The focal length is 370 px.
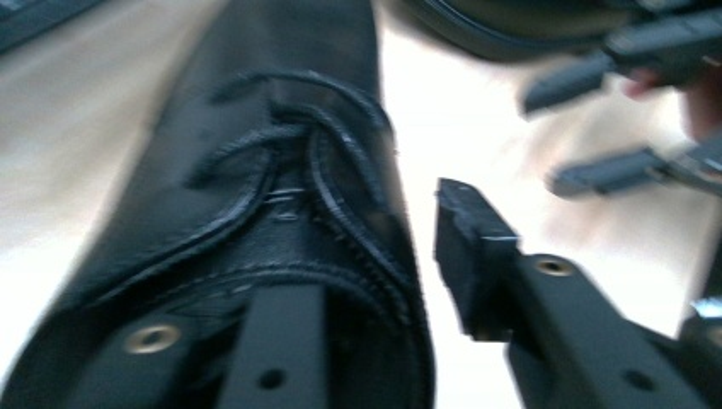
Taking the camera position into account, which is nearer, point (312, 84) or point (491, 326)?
point (491, 326)

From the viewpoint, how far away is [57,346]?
0.219 feet

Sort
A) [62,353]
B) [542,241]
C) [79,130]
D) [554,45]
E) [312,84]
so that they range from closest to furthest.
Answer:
[62,353] → [312,84] → [79,130] → [542,241] → [554,45]

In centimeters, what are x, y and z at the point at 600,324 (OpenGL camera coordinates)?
(3.8, -1.9, -5.8)

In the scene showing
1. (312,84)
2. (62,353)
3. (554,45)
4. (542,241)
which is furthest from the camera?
(554,45)

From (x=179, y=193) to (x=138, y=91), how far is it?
0.122m

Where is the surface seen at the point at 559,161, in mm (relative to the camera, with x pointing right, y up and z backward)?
(134, 28, -245)

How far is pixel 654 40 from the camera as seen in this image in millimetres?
159

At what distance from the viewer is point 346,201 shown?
81mm

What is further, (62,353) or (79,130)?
(79,130)

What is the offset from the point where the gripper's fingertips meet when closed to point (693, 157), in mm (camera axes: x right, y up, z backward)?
(120, 25, -31)

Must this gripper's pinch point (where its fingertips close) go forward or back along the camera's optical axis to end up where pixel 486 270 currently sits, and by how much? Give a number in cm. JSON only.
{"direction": "back", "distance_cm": 3.6}

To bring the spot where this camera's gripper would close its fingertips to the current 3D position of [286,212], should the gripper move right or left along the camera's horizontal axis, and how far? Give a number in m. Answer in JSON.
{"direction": "left", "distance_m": 0.026}

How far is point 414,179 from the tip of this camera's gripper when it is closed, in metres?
0.096

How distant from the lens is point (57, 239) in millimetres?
144

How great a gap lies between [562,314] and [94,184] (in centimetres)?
17.4

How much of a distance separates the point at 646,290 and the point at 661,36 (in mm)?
157

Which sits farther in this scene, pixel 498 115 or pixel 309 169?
pixel 498 115

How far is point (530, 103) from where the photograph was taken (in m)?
0.180

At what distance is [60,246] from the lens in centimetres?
14.3

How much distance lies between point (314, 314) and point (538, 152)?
0.226 meters

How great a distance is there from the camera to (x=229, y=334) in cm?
6.3

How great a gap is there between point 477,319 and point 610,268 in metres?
0.199

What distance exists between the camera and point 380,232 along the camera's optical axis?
80 mm

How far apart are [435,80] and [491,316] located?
0.606 ft

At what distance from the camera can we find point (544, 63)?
0.894ft

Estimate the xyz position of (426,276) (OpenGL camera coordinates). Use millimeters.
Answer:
(34, -37, -187)
